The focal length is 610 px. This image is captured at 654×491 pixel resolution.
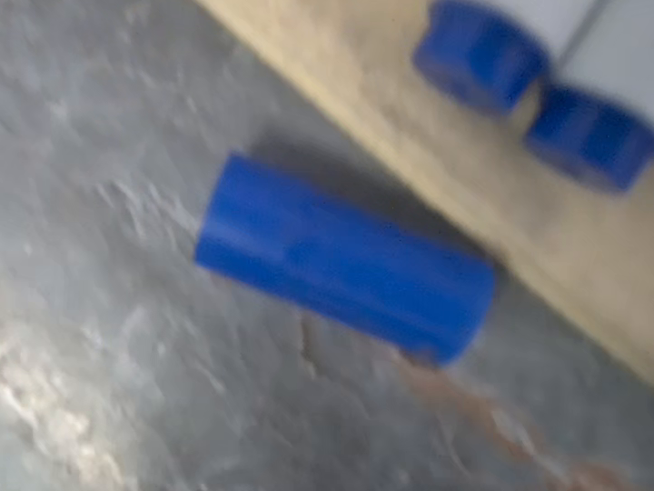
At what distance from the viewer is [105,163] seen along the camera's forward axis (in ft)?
0.268

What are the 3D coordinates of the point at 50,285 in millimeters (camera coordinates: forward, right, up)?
(82, -40, -5)

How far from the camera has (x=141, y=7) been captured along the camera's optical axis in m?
0.081

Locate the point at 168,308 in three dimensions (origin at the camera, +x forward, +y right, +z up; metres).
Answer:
(0.084, -0.023, -0.008)

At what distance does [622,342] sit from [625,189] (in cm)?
2.0

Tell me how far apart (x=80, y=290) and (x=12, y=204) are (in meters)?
0.015

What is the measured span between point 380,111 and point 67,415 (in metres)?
0.058

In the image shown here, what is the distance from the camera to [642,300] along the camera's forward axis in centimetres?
8.0

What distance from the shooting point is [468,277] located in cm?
7.6

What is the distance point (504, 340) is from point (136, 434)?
0.053 metres

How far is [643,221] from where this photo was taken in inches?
3.15

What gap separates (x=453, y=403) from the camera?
8.7 cm

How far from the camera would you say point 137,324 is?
8.3cm

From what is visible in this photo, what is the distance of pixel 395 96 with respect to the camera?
7.7 centimetres

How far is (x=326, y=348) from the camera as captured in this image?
0.086 metres

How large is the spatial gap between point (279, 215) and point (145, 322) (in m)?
0.026

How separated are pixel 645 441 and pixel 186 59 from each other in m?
0.077

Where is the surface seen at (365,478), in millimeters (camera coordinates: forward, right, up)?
(87, 5, -32)
